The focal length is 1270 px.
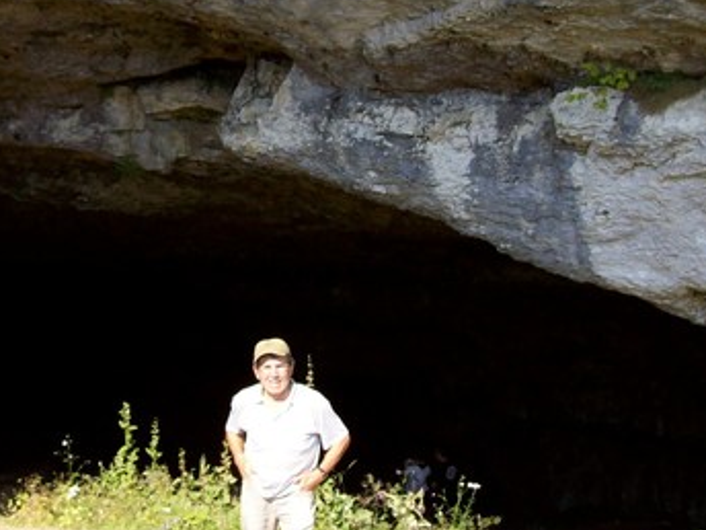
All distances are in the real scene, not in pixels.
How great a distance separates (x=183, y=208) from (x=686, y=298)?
15.6 ft

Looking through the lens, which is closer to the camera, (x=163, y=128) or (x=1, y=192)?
(x=163, y=128)

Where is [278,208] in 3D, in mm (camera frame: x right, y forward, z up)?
(-582, 9975, 440)

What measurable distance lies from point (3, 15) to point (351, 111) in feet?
7.10

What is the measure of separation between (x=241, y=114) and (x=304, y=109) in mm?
520

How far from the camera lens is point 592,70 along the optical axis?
6418 mm

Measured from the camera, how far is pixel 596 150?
6.44 m

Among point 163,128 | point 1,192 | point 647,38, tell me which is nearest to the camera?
point 647,38

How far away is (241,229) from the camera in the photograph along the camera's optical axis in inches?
423

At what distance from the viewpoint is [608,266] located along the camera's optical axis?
260 inches

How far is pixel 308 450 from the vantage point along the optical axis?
517 centimetres

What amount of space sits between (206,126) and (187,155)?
0.27m

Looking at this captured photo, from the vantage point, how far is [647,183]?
633 centimetres

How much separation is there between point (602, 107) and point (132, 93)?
3423 mm

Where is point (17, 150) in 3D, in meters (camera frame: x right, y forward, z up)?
(-2.39, 9.21, 0.81)

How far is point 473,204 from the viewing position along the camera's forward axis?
694 centimetres

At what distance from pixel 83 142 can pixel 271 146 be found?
1.80m

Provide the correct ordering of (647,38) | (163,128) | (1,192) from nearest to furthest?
(647,38) → (163,128) → (1,192)

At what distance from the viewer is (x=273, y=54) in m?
7.62

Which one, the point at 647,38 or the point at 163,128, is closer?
the point at 647,38

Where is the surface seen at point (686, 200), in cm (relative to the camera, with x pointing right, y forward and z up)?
(166, 627, 32)

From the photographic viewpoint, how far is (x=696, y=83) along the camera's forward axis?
6.21m

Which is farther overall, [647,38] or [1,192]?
[1,192]
